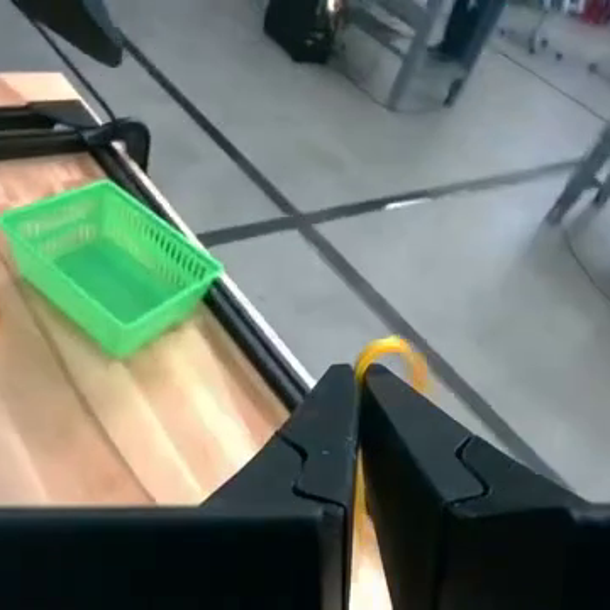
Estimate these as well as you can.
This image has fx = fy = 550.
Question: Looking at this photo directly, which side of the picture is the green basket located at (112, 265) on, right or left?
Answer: left

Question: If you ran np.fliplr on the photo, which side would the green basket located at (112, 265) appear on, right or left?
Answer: right

